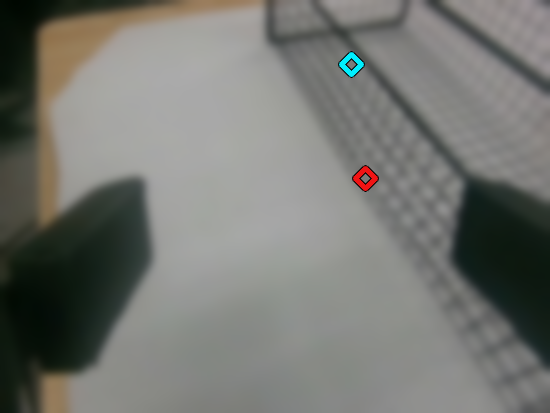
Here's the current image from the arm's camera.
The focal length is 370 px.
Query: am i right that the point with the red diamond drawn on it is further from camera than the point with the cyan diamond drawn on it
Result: no
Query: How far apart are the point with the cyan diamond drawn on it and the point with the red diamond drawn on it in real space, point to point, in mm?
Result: 137 mm
